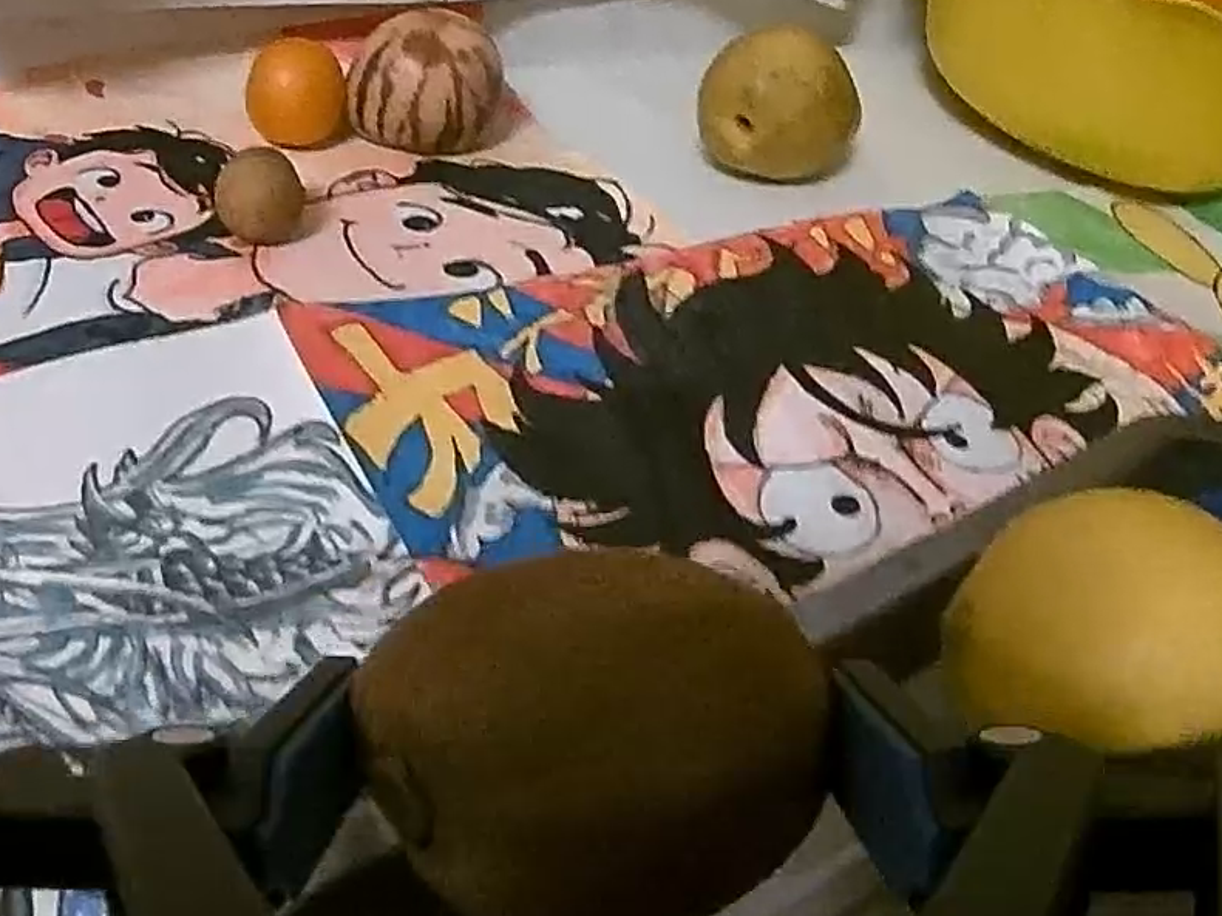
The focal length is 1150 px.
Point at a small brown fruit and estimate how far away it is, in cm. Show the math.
Location: (255, 187)
Edge pixels: (259, 147), (259, 244)
Apparent size = 244 − 147 = 97 px
Actual size ≈ 2.7 cm
Distance = focal length × actual size / apparent size = 1150 × 2.7 / 97 = 32.0 cm
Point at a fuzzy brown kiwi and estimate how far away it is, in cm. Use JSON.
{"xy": [589, 739], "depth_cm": 12.8}
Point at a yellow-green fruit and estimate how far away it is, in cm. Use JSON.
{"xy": [1122, 627], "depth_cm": 16.0}
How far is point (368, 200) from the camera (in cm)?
34.5
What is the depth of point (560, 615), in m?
0.14
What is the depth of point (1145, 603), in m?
0.16
